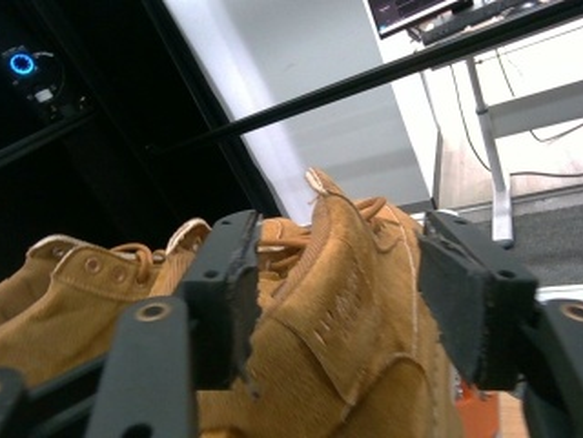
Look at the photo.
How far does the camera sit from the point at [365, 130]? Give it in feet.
Approx. 5.4 ft.
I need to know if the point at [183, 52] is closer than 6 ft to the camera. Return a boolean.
True
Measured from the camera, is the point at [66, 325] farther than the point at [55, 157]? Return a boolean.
False
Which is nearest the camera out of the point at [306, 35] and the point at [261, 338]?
The point at [261, 338].
